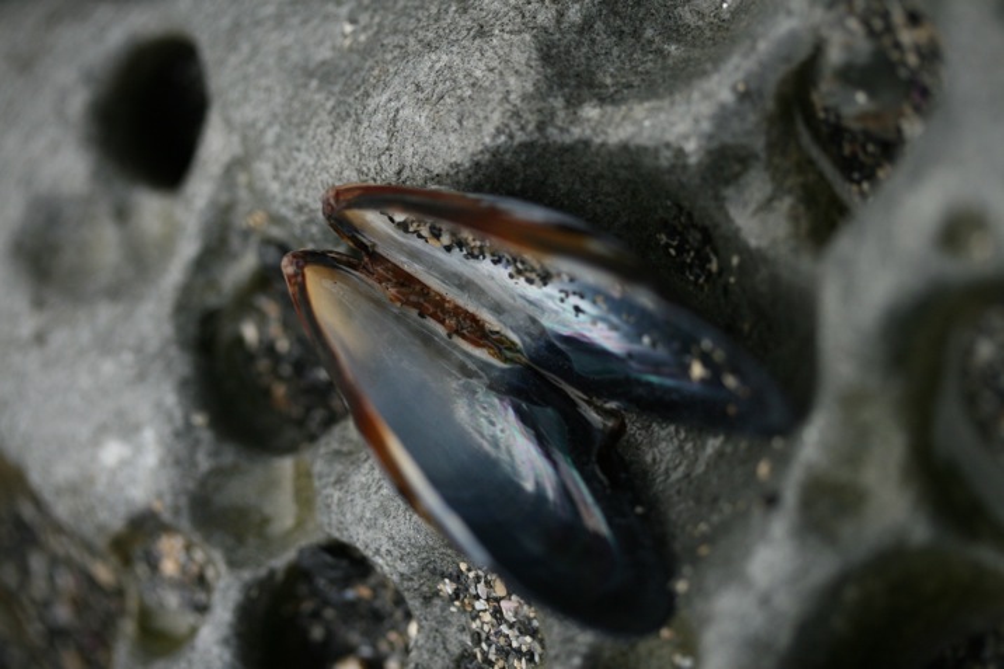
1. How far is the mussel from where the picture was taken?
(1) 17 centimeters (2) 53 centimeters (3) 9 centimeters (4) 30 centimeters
(1)
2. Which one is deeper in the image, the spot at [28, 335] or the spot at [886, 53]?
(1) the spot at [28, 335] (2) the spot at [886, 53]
(1)
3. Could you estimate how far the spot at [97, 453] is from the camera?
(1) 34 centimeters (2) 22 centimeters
(2)
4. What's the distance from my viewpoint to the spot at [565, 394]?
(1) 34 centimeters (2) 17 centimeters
(2)
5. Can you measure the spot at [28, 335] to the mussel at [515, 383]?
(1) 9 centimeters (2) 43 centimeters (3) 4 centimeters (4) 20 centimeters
(1)
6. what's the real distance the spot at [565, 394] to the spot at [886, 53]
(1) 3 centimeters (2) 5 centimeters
(2)
